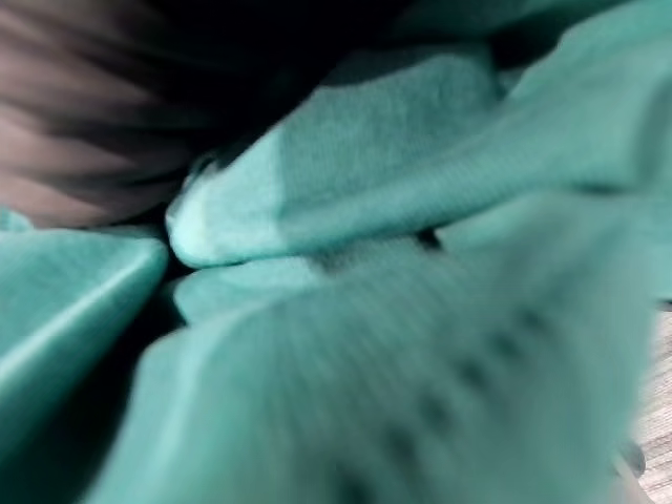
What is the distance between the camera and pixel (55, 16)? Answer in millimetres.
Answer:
67 millimetres
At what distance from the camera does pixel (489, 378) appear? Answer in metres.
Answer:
0.061 metres
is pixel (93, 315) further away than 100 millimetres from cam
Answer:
no
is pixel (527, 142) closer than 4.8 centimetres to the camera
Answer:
no
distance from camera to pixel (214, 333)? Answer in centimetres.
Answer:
6.8 centimetres
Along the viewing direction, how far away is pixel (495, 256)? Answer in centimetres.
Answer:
7.1 centimetres
